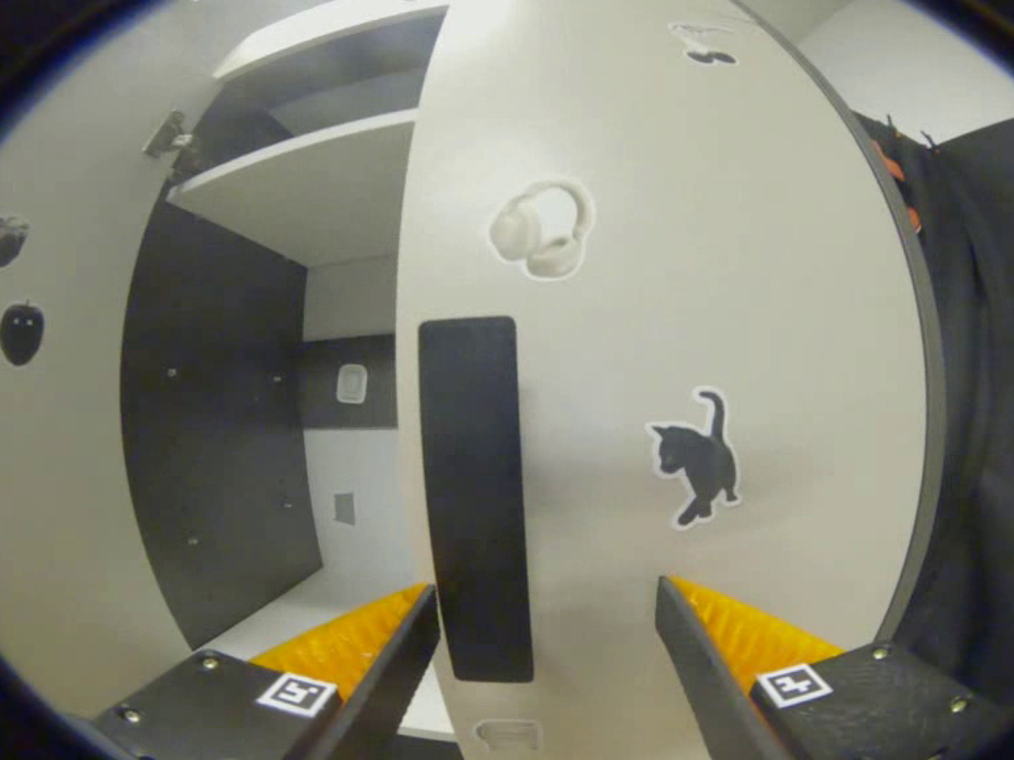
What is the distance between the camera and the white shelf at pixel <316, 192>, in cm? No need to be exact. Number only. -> 29
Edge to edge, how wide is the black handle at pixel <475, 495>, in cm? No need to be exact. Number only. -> 3
